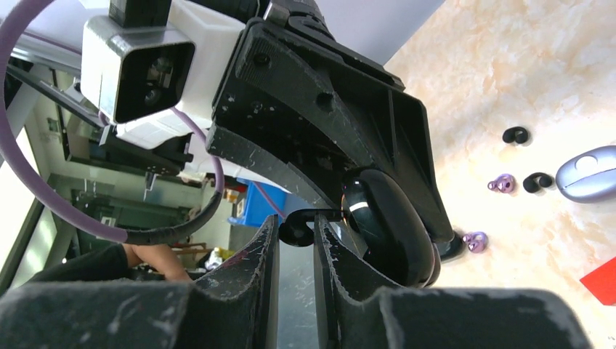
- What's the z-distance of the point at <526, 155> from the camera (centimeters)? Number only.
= 37.0
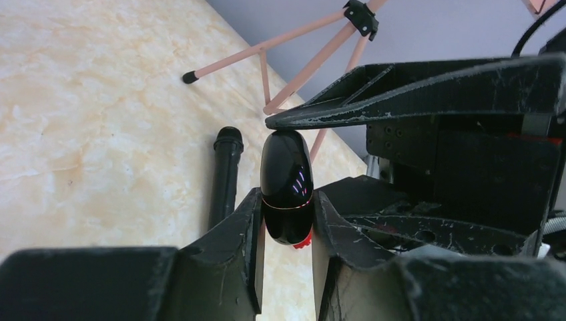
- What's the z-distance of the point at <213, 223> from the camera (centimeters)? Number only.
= 39.6
